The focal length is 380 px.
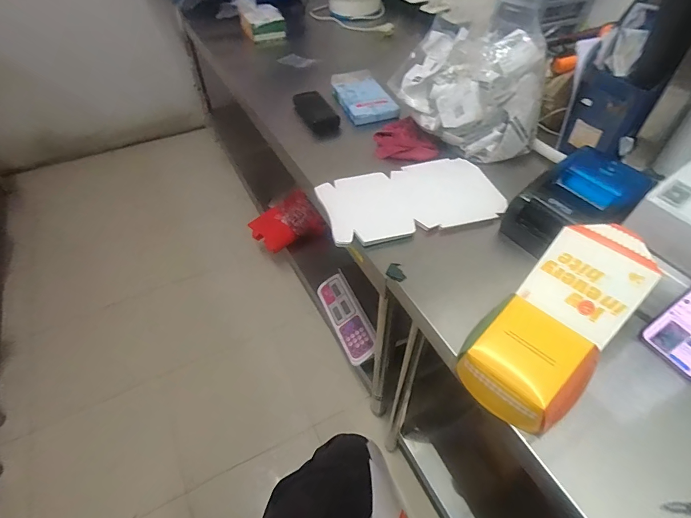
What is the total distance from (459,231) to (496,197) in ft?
0.613

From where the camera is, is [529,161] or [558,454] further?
[529,161]

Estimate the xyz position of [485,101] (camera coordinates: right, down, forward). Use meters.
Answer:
(0.260, -0.293, 0.716)

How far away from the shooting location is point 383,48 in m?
1.341

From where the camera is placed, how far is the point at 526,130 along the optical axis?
2.468 ft

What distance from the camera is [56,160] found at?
6.372ft

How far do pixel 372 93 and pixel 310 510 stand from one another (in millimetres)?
889

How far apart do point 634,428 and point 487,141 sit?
1.780 ft

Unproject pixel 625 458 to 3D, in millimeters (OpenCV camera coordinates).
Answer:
(389, 278, 527)

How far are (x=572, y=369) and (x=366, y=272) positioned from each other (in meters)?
0.359

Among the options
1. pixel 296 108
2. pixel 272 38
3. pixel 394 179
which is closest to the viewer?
pixel 394 179

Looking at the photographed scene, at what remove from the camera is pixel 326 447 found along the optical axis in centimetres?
71.1

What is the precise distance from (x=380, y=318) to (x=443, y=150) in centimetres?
38.8

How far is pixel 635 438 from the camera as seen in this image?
1.686 feet

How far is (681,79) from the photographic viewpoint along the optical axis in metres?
0.580

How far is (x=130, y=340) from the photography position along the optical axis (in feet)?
4.787

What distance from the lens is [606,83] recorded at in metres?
0.680

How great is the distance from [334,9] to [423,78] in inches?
35.70

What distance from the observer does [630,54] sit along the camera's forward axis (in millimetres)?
672

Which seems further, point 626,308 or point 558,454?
point 558,454

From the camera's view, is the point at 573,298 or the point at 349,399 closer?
the point at 573,298

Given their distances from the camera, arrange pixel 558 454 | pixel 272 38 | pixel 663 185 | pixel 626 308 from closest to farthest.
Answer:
pixel 626 308
pixel 663 185
pixel 558 454
pixel 272 38

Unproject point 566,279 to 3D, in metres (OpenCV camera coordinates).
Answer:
(0.259, 0.024, 0.448)
